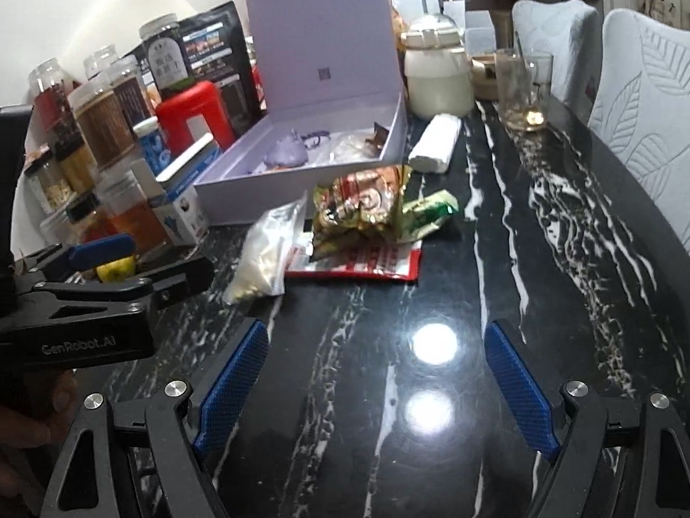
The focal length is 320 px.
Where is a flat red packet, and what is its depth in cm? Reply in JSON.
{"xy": [368, 265], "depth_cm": 24.5}
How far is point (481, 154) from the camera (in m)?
0.370
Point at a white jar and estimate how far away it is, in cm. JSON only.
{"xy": [438, 77], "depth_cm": 40.6}
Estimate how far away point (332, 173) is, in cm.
28.7
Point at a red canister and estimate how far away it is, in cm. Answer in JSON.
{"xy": [196, 124], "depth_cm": 35.4}
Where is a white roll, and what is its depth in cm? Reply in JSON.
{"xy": [435, 143], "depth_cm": 36.4}
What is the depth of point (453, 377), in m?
0.173
